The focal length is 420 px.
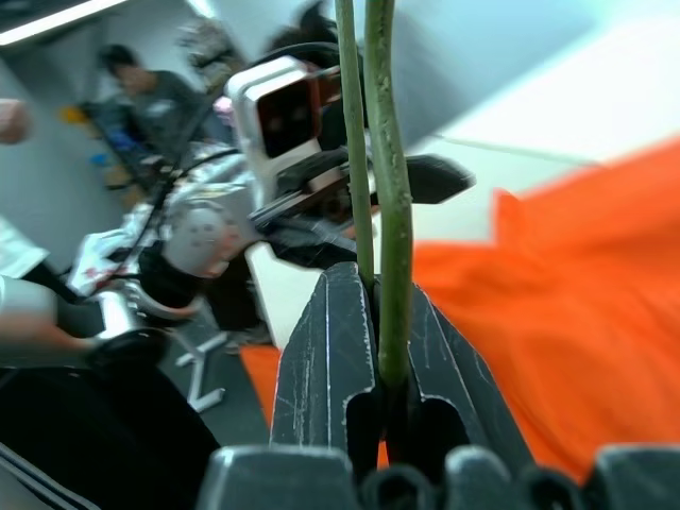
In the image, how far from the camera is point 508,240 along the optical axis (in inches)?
13.99

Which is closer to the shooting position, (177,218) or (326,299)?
(326,299)

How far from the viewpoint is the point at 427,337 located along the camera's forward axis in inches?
2.66

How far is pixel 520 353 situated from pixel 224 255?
227 millimetres

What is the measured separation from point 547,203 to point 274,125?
279 millimetres

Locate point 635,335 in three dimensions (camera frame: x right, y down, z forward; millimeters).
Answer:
(172, 47, 237)

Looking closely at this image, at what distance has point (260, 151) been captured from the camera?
0.23 meters

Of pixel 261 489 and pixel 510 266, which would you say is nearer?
pixel 261 489

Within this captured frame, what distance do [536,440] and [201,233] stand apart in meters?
0.26

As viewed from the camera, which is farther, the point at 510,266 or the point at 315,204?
the point at 510,266

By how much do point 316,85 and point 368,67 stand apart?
0.578ft

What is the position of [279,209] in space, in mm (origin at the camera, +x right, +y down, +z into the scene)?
(-29, -23, 223)

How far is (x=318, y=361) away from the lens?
6.3cm

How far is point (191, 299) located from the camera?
1.200ft

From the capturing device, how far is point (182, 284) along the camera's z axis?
35.3cm

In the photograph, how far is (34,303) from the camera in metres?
0.32

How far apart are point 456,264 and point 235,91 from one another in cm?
21.8

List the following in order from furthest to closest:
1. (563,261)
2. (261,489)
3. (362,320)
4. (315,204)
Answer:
(563,261) > (315,204) > (362,320) > (261,489)

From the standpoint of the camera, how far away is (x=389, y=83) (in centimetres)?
6.2

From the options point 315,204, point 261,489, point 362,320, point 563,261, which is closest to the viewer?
point 261,489

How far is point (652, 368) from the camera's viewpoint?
0.707 ft

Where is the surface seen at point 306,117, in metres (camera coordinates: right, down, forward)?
(-0.016, -0.076, 0.232)

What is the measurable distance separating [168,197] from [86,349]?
0.14 metres
